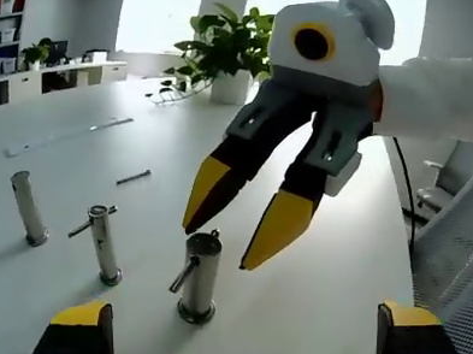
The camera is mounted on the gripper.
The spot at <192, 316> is 0.0 cm above the table.
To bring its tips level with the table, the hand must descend 5.3 cm.
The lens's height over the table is 16.0 cm.
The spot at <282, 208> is 8.8 cm above the table.
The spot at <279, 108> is 13.1 cm above the table.
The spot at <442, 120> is 16.7 cm above the table.
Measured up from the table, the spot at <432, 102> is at 17.9 cm.
